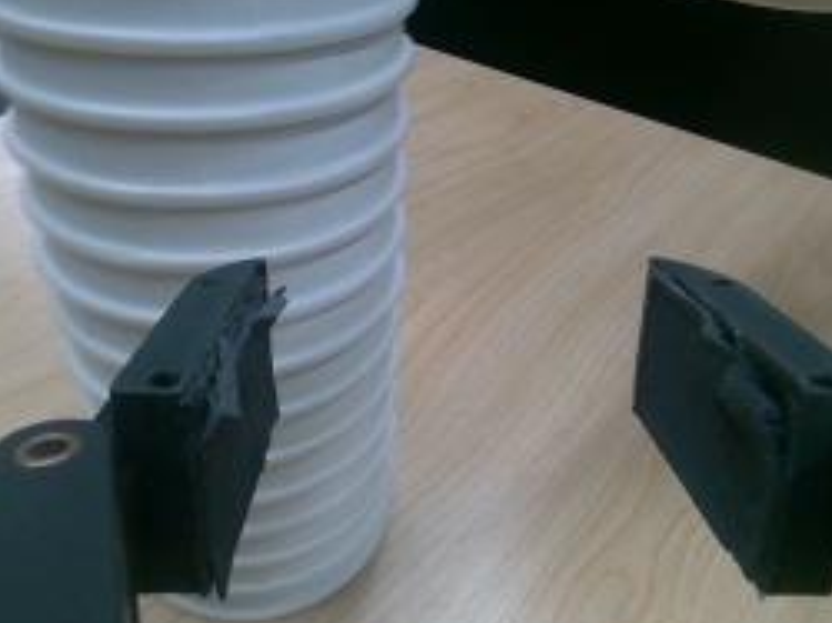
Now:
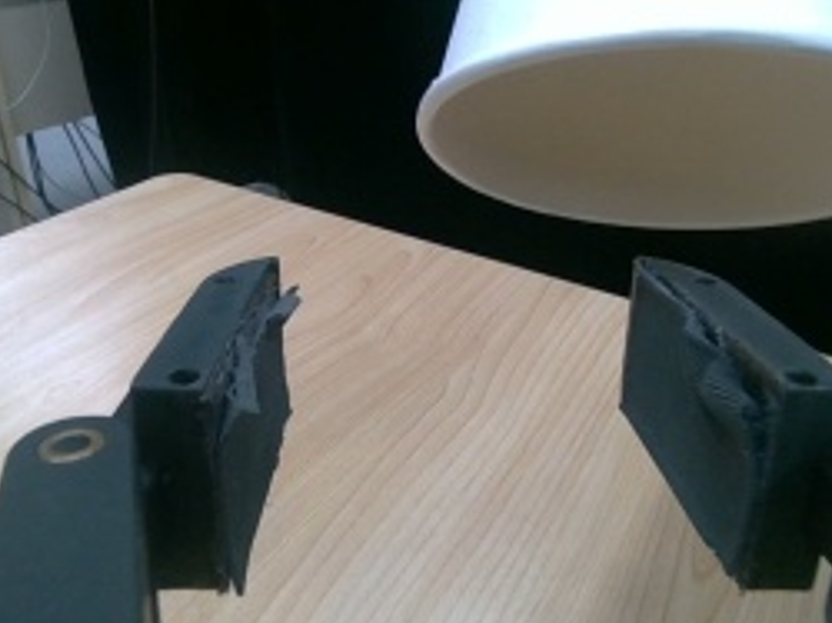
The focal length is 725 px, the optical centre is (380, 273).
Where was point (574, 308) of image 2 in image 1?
[701, 153]
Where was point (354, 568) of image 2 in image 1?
[524, 288]
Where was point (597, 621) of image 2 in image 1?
hidden
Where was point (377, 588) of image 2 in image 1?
[542, 301]
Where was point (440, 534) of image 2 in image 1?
[589, 278]
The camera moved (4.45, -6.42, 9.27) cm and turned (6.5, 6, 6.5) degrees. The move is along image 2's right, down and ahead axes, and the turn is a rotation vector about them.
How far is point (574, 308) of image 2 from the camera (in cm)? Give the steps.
In image 1: (701, 153)
Lens distortion: small
With the camera's turn undone = (701, 153) rotated by (-6.5, -6, -6.5) degrees = (600, 210)
Parallax in y = 210 - 308 = -98 px
Pixels from centre = 210 - 273 = -63 px
Depth = (focal length * move down - pixels from centre * move ahead) / parallax = (725 * (-6.42) - (-63) * 9.27) / (-98) = (-4654.5 - (-584.01)) / (-98) = -4070.49 / (-98) = 41.5 cm
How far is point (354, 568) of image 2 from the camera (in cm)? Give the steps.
In image 1: (524, 288)
Lens distortion: small
With the camera's turn undone = (524, 288) rotated by (-6.5, -6, -6.5) degrees = (453, 358)
Parallax in y = 358 - 568 = -210 px
Pixels from centre = 358 - 273 = 85 px
Depth = (focal length * move down - pixels from centre * move ahead) / parallax = (725 * (-6.42) - 85 * 9.27) / (-210) = (-4654.5 - 787.95) / (-210) = -5442.45 / (-210) = 25.9 cm
